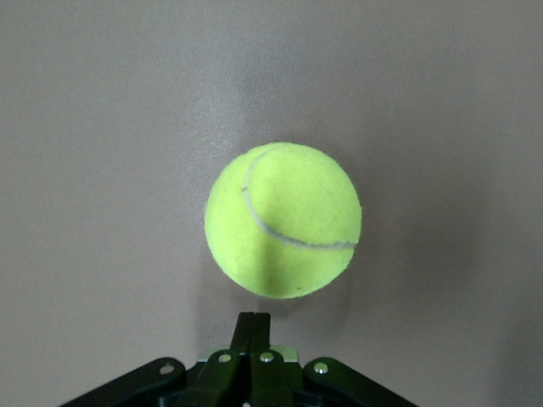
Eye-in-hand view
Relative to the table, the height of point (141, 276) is 0.0 cm.
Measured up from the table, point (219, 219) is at 4.5 cm.
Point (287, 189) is 5.2 cm above the table.
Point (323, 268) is 4.8 cm above the table.
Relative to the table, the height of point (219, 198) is 4.3 cm.
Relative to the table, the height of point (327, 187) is 4.6 cm.
